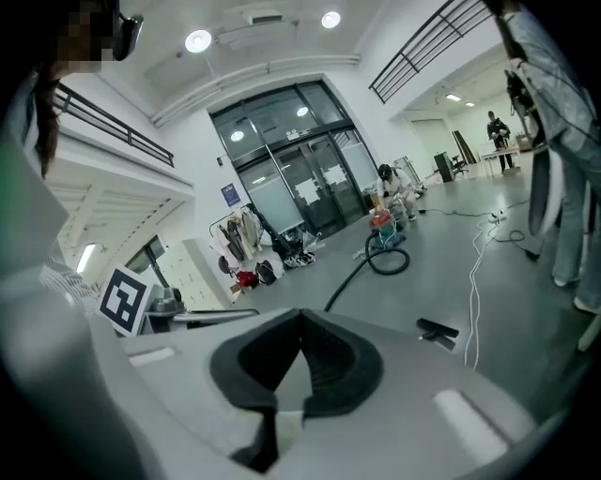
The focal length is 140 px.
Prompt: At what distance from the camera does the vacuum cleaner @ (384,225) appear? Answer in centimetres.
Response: That's 152.1 cm.

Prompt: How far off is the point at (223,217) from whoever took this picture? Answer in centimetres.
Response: It's about 282.3 cm away.

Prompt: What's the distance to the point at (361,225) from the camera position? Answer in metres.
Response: Roughly 3.125 m.

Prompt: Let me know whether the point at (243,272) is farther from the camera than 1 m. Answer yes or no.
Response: yes

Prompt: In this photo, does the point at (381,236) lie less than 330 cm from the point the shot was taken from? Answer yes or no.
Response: yes

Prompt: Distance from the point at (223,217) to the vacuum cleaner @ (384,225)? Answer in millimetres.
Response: 3001 mm

